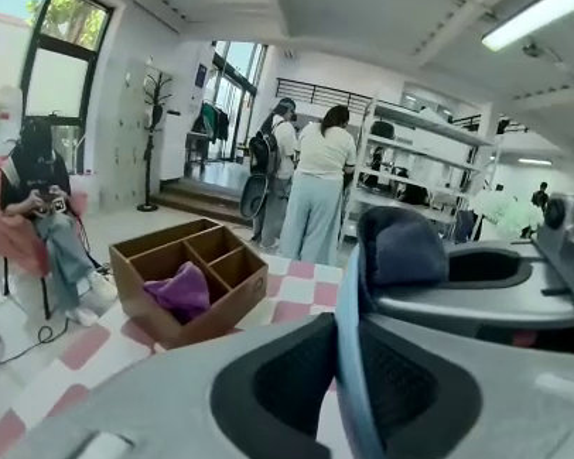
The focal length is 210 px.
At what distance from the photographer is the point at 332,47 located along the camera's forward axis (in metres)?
2.362

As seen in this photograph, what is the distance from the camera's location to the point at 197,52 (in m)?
3.301

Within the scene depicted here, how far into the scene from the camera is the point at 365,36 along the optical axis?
2.092 meters

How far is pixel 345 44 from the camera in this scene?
7.564ft

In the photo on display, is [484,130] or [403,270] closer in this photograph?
[403,270]

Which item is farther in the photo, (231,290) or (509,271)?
(231,290)

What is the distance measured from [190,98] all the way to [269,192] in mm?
3102

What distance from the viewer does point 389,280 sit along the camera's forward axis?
0.099m

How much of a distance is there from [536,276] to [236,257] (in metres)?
0.399

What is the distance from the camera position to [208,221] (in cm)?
43.7

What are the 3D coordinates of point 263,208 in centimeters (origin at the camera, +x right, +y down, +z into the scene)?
(-24.6, -21.9, 227.2)

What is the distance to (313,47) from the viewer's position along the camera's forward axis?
2473 millimetres

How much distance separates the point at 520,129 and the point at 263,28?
6813mm

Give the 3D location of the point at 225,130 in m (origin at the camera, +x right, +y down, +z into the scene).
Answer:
(-1.553, -2.328, 4.927)

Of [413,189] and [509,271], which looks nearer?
[509,271]

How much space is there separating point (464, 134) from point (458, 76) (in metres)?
1.085

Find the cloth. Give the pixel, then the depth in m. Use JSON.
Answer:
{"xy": [402, 249], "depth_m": 0.096}

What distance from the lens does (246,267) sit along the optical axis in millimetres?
422

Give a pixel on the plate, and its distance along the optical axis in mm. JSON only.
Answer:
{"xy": [352, 374], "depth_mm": 85}
